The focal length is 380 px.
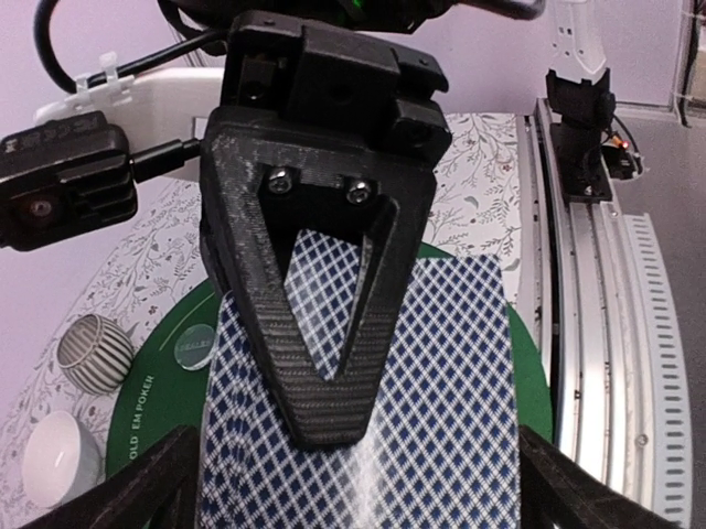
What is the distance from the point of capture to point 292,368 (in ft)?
0.257

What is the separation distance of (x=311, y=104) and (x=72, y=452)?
47.1 cm

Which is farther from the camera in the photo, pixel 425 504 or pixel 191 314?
pixel 191 314

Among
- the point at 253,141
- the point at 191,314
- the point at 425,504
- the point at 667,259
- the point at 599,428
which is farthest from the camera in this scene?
the point at 191,314

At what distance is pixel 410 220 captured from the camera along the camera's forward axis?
100mm

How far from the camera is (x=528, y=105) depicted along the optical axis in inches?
24.77

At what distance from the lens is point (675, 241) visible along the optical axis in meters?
0.331

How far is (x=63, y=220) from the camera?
96 millimetres

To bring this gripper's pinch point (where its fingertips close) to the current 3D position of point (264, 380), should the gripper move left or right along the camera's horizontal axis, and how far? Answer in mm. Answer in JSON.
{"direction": "left", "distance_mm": 20}

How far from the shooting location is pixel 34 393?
43.6 centimetres

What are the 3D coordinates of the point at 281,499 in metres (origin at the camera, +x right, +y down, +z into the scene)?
(-0.014, 0.050, 0.066)

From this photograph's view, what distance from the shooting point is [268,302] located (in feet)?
0.271

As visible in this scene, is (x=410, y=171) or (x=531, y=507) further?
(x=410, y=171)

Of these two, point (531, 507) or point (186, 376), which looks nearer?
point (531, 507)

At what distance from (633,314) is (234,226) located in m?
0.379

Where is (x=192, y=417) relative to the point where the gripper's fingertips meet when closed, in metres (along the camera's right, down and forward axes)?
(-0.168, 0.116, 0.259)

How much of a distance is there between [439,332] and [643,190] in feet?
1.627

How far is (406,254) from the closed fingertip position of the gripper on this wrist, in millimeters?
55

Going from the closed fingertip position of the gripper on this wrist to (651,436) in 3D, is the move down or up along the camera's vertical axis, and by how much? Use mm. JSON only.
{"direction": "down", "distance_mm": 95}

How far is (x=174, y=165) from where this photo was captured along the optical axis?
4.37 inches

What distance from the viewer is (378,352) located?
0.278 ft

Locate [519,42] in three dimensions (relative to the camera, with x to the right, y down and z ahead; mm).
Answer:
(299, -385, 545)

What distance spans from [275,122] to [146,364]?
1.438 feet

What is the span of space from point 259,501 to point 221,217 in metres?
0.064

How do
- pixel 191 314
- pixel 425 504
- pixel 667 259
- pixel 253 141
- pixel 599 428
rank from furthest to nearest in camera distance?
pixel 191 314 → pixel 667 259 → pixel 599 428 → pixel 253 141 → pixel 425 504

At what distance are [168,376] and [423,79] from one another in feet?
1.403

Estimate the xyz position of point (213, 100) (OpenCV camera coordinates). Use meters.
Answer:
(-0.044, -0.051, 0.108)
